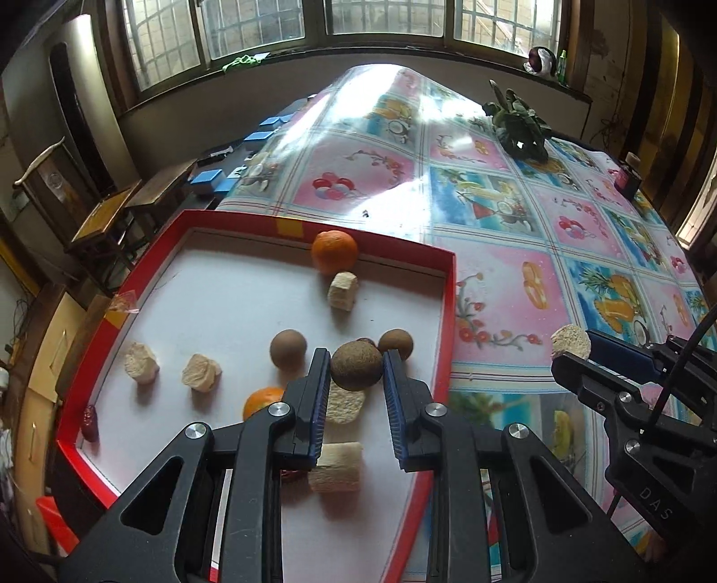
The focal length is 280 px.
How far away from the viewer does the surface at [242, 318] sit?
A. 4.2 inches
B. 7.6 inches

B

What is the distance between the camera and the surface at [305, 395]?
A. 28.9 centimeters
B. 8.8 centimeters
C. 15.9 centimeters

B

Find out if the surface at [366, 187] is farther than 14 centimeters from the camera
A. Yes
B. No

A

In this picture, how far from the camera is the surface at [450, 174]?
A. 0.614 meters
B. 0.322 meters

B

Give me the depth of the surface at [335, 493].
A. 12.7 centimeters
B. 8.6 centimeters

A

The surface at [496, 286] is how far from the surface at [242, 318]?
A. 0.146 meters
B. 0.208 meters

B

